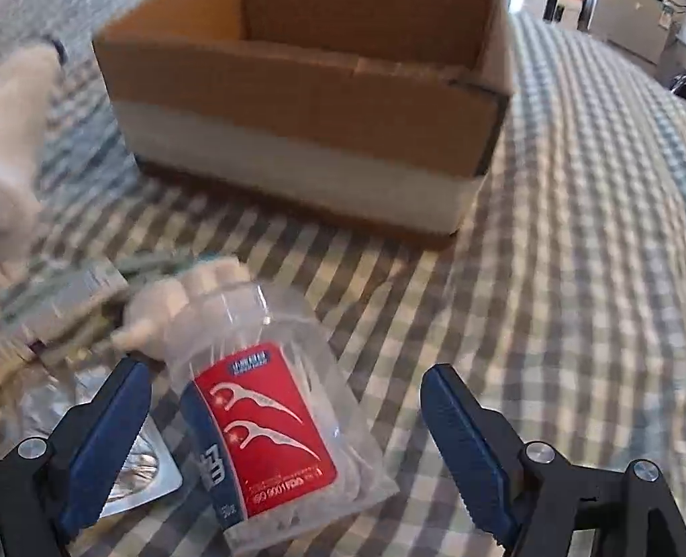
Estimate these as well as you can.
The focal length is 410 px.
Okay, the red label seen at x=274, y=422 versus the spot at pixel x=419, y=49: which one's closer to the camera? the red label seen at x=274, y=422
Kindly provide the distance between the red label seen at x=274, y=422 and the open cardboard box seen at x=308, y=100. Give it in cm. 12.8 cm
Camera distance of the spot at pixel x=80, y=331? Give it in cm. 16.1 cm
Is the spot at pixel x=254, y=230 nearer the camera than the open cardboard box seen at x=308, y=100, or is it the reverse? the open cardboard box seen at x=308, y=100
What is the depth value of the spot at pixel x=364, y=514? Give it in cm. 14.1 cm
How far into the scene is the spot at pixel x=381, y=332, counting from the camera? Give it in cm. 19.1 cm
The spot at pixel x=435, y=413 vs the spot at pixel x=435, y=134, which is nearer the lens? the spot at pixel x=435, y=413
